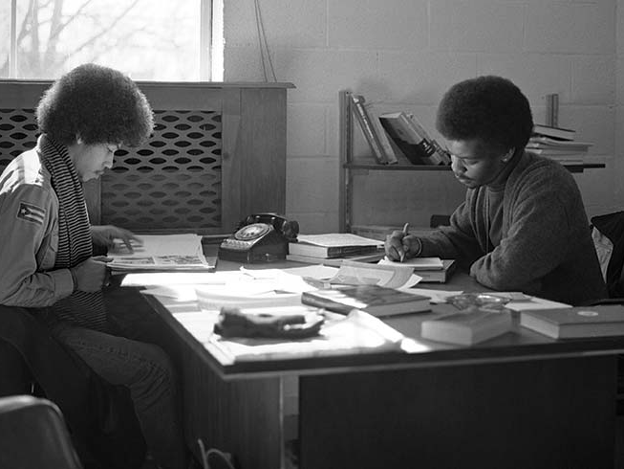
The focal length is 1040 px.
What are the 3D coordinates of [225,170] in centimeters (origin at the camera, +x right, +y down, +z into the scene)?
(-30, -22, 353)

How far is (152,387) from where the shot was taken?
105 inches

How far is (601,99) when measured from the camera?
417 cm

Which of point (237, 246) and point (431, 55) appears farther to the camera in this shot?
point (431, 55)

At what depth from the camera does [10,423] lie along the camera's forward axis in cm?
133

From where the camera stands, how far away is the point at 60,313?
2726 mm

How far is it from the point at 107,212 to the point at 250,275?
40.5 inches

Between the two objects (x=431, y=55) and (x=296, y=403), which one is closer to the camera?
(x=296, y=403)

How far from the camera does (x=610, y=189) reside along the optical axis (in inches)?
166

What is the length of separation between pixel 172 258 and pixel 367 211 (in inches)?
53.5

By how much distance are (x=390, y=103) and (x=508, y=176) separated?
121 centimetres

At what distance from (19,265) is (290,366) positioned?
3.25 ft

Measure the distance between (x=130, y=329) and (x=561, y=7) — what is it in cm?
221

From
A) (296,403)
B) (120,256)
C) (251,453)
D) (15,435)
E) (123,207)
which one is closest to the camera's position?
(15,435)

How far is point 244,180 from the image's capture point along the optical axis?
3544 mm

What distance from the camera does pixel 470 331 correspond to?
1785 mm

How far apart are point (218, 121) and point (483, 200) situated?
1.01 m

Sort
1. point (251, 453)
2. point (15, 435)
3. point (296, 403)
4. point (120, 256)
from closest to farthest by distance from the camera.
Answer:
point (15, 435), point (296, 403), point (251, 453), point (120, 256)

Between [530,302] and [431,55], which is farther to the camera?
[431,55]

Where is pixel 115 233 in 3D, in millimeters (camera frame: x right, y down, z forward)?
(-580, -4, 3060)

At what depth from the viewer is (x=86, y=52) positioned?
12.3ft

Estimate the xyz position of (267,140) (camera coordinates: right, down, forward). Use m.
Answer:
(-0.15, -0.32, 3.55)

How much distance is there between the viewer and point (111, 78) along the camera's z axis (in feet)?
9.16
